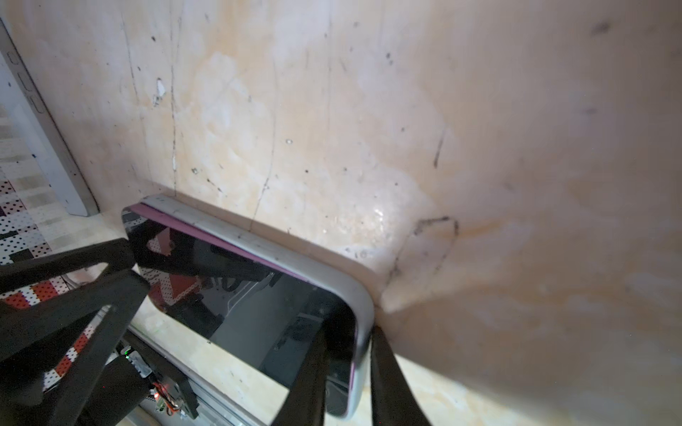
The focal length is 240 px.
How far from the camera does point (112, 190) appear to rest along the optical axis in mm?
178

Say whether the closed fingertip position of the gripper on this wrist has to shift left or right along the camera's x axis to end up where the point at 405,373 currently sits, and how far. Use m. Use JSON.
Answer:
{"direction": "right", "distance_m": 0.025}

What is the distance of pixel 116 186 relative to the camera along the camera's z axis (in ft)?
0.564

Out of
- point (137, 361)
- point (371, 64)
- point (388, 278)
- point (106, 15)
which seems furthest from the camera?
point (137, 361)

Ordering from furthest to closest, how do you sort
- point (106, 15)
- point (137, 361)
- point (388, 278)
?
point (137, 361) → point (106, 15) → point (388, 278)

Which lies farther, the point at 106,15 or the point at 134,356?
the point at 134,356

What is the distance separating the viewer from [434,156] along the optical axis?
0.062m

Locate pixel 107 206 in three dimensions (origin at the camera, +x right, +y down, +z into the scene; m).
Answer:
(-0.197, -0.001, 0.196)

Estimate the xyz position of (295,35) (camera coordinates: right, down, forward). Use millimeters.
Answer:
(-14, -46, 68)

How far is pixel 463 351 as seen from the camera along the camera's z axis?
80 mm

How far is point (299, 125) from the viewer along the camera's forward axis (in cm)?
7.8

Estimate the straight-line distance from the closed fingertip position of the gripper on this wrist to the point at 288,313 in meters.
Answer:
0.025

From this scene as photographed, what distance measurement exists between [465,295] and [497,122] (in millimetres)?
47

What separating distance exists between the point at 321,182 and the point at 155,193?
12.5 centimetres

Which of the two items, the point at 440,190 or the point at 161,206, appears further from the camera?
the point at 161,206

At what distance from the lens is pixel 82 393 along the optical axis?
0.110 m

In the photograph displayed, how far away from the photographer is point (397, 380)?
65 millimetres

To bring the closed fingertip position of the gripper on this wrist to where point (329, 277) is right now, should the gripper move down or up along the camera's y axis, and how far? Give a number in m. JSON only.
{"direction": "up", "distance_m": 0.026}

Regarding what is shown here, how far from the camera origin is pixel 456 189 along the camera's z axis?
62 mm

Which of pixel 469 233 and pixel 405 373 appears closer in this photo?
pixel 469 233

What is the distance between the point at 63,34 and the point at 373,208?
19.1 cm

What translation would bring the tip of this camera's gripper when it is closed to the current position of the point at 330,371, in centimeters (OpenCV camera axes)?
(-0.5, 1.2, 0.3)

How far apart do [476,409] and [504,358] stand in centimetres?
2.8

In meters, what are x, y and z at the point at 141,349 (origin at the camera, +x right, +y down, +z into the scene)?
(-0.256, 0.166, 0.298)

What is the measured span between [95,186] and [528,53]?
0.922ft

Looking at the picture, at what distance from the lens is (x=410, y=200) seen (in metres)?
0.069

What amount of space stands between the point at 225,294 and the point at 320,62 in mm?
105
